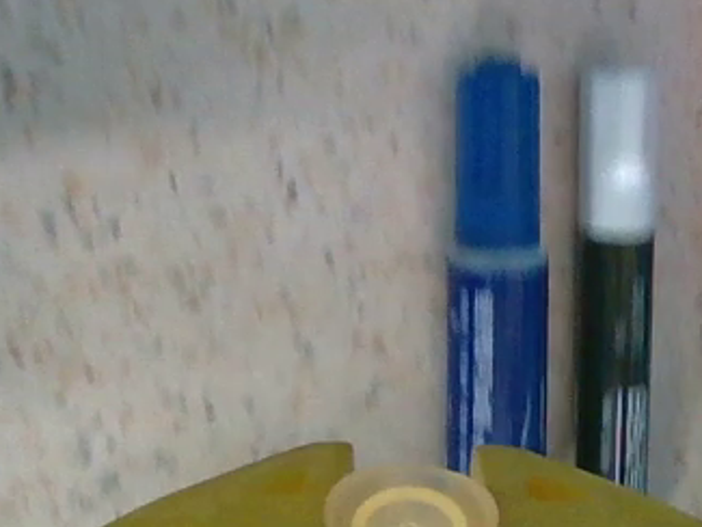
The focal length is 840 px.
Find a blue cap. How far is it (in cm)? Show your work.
Pixel: (497, 93)
Opposite edges: (497, 57), (497, 247)
Apparent size = 247 - 57 = 190 px
Actual size ≈ 3.3 cm
Depth = focal length · actual size / apparent size = 840 · 3.3 / 190 = 14.6 cm
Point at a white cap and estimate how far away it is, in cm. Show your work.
Pixel: (618, 93)
Opposite edges: (618, 68), (618, 238)
Apparent size = 238 - 68 = 170 px
Actual size ≈ 3.2 cm
Depth = focal length · actual size / apparent size = 840 · 3.2 / 170 = 15.8 cm
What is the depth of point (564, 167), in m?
0.169
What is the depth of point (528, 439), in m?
0.154
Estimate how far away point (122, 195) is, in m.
0.140
